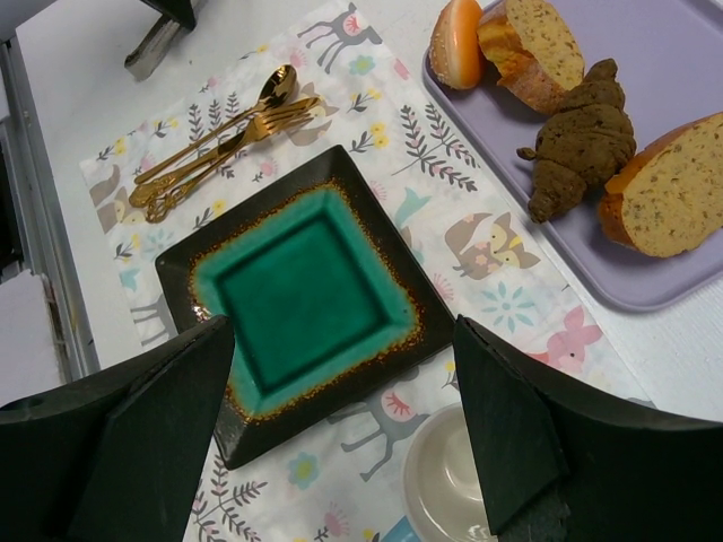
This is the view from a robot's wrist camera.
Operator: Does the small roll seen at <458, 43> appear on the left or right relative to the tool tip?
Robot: right
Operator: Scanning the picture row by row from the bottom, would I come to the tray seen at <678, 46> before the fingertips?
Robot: no
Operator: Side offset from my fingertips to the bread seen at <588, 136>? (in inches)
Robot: 6.3 to the right
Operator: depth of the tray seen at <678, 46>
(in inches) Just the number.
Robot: 14.4
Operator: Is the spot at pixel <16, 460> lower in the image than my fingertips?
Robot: yes
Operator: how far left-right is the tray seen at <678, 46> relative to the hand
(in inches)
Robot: 10.6 to the right
